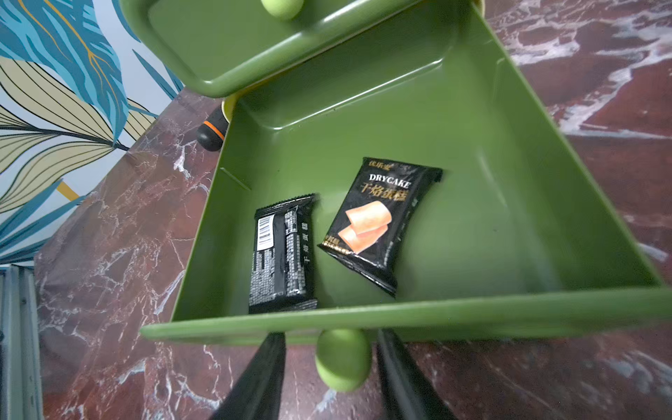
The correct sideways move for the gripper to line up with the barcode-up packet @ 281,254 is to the left.
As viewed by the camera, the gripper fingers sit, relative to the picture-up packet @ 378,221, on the left.
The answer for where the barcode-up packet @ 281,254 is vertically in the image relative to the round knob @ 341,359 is up.
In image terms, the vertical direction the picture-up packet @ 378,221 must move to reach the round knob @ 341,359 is down.
